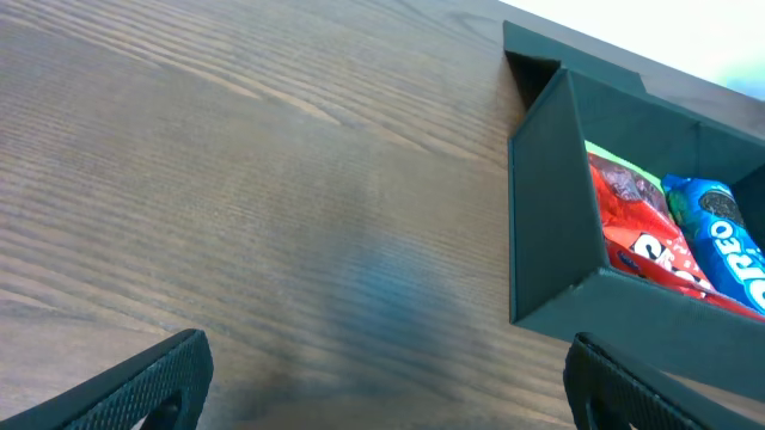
In the direction the fingers point, how far is the box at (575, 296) ahead of the jaws? Tell me briefly.
Around 9.2 centimetres forward.
In order to align with the small blue packet, should the arm translate left or right? Tell me briefly.
Right, as far as I can tell.
Is the gripper more to the left than the box is? True or false?
true
